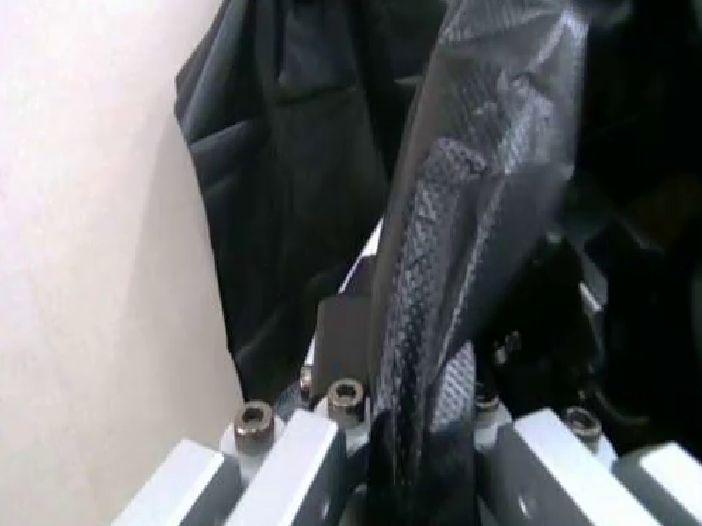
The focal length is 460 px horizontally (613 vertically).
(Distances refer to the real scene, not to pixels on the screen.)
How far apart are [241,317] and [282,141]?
4.49 inches

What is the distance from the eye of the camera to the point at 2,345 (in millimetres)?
348

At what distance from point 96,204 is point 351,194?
0.215 metres

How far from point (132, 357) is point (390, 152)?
26.9cm

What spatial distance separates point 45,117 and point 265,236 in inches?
6.92

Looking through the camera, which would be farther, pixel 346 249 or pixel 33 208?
pixel 346 249

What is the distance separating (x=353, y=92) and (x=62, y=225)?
255 mm

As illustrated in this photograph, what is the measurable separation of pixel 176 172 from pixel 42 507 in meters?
0.244

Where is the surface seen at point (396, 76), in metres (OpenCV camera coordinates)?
(0.039, -0.121, 0.400)

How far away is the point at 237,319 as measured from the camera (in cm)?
35.2

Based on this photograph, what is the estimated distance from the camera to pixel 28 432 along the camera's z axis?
14.34 inches

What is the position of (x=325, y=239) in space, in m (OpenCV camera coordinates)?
(-0.023, -0.016, 0.423)

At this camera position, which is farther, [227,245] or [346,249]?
[346,249]

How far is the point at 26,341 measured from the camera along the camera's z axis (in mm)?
354

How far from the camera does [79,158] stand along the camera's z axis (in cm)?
35.2

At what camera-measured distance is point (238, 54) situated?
0.340 meters

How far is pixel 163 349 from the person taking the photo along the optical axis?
40.7 cm

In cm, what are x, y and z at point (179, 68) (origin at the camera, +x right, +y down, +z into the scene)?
(-14.0, -11.9, 37.2)

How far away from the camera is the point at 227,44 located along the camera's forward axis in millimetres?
333

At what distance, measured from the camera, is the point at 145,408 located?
1.335 feet
